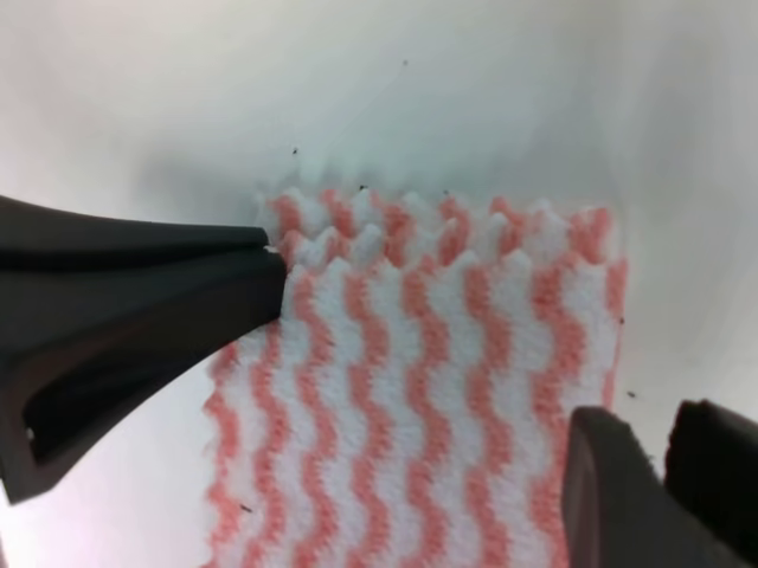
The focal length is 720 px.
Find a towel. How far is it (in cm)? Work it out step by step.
Pixel: (438, 343)
Edge pixels: (213, 378), (612, 378)
Span in pixels = 612 - 213 = 399 px
True span ≈ 8.9 cm
Depth = focal length · true span / span in pixels = 720 · 8.9 / 399 = 16.1 cm
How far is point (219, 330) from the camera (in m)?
0.143
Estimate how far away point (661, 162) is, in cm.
15.2
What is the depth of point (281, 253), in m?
0.164
